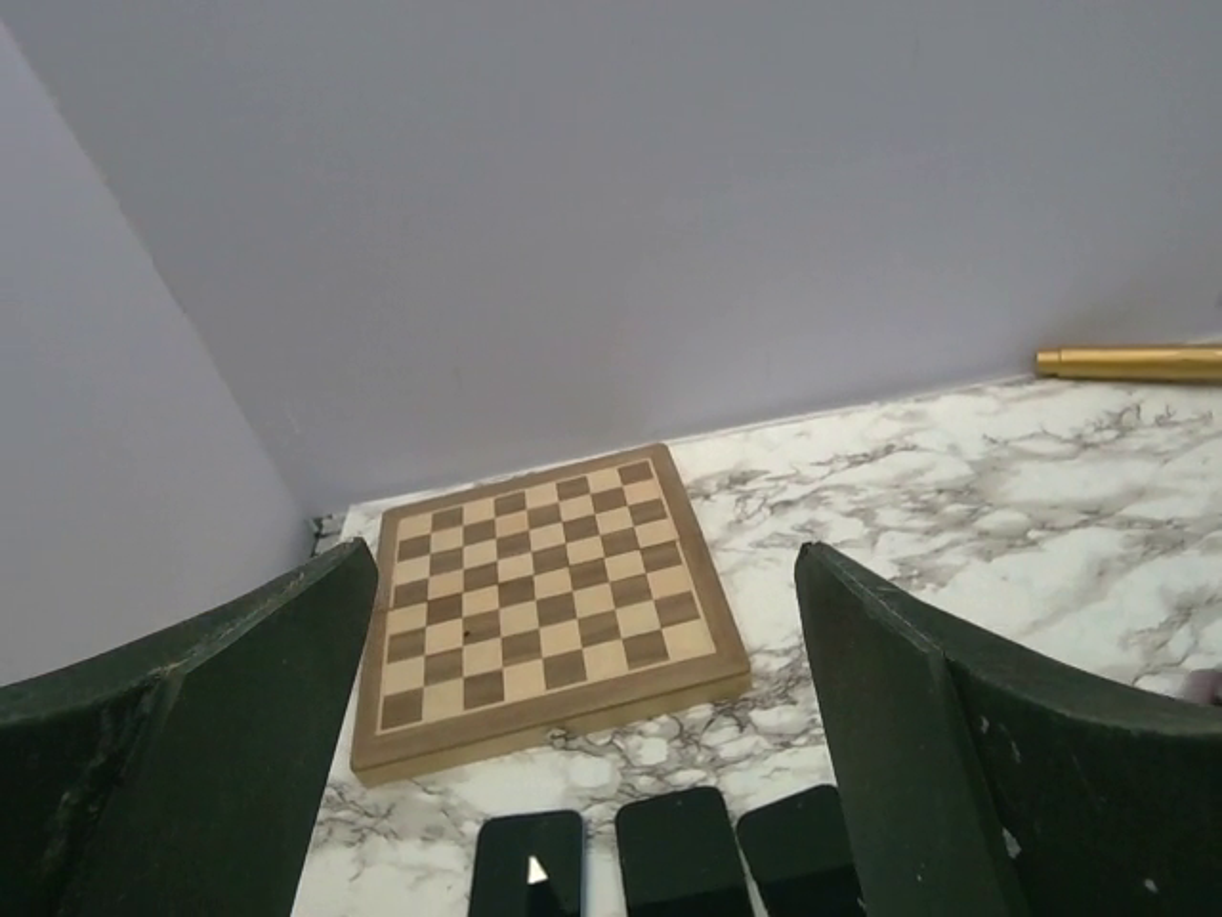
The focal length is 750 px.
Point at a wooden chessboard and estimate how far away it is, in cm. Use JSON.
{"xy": [548, 600], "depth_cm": 60.7}
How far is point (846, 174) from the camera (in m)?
0.644
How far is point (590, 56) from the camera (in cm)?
57.5
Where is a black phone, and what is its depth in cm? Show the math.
Position in the image: (527, 854)
Opposite edges: (474, 863), (583, 863)
Span in pixels = 583 - 474 = 109 px
Physical span ≈ 6.9 cm
Distance = focal length * physical span / span in pixels = 750 * 6.9 / 109 = 47.5 cm
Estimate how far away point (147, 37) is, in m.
0.544
